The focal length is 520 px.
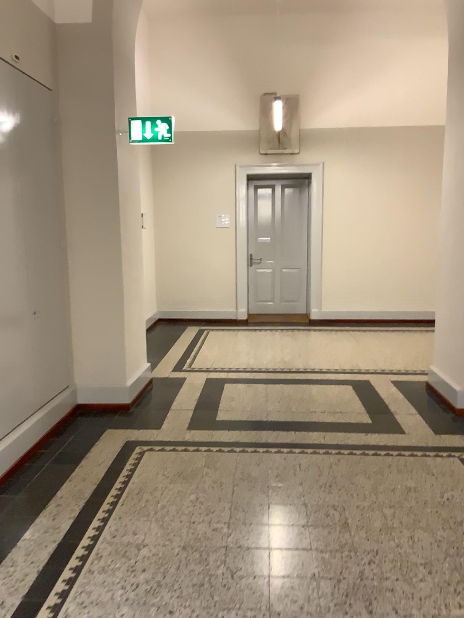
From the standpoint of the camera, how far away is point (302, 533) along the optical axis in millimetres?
2529

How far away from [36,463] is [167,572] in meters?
1.43

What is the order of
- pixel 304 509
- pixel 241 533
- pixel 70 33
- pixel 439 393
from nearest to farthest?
pixel 241 533 < pixel 304 509 < pixel 70 33 < pixel 439 393

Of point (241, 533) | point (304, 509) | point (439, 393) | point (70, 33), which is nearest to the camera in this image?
point (241, 533)

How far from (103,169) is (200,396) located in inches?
81.7

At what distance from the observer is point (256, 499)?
2857 mm

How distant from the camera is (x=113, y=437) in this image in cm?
372

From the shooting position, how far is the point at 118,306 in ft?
14.1

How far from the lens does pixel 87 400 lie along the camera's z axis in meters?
4.25

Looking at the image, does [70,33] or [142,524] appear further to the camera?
[70,33]

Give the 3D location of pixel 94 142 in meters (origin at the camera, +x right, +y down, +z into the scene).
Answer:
(-1.09, -1.29, 4.05)

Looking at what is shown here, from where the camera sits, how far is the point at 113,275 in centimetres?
425

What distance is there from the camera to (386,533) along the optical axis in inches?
99.3

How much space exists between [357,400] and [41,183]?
304 cm

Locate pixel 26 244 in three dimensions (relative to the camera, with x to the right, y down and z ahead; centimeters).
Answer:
(-135, -41, 338)

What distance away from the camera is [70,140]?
13.0 ft

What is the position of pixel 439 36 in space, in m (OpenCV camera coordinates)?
(1.96, -2.57, 4.89)

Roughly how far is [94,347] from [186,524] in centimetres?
203

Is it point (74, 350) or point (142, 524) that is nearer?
point (142, 524)

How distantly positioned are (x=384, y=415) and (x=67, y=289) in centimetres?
271

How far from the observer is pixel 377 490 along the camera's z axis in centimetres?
294

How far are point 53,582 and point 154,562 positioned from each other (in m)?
0.43

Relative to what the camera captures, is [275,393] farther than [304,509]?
Yes
